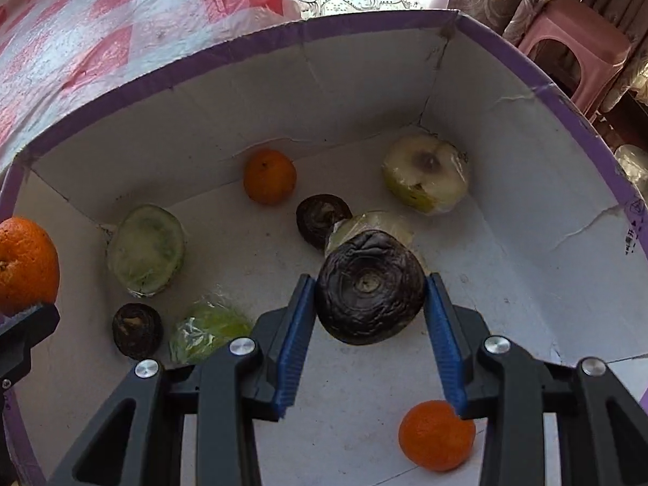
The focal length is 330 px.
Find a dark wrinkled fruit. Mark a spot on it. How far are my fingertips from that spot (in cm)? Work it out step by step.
Where the fingertips would meet: pixel (373, 294), depth ~ 12.9 cm
Dark wrinkled fruit: pixel (371, 284), depth ~ 11.2 cm
Ahead = object depth - fingertip depth = 11.2 - 12.9 = -1.7 cm
Right of the fingertips ~ -0.1 cm
Down from the fingertips ~ -0.9 cm
Straight-line distance = sqrt(ahead**2 + right**2 + down**2) = sqrt((-1.7)**2 + (-0.1)**2 + (-0.9)**2) = 1.9 cm
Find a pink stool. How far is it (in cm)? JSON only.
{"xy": [601, 49], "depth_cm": 67.3}
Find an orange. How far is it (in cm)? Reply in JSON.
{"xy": [436, 439], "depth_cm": 14.2}
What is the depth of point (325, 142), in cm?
25.3
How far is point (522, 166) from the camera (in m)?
0.200
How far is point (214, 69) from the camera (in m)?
0.157
